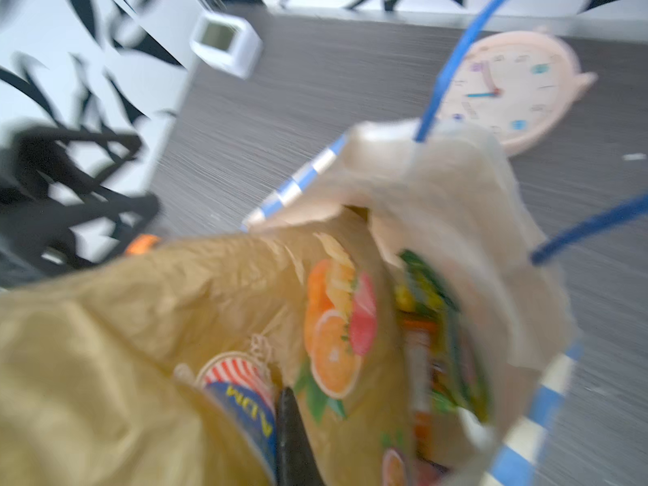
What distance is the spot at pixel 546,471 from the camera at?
About 289 millimeters.
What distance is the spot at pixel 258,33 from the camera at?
About 521 millimeters.
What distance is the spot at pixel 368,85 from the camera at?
About 424 millimeters.
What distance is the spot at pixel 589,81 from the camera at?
About 308 millimeters.
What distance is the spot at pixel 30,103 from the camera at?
About 414 millimeters.
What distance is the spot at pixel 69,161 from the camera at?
About 191 millimeters.
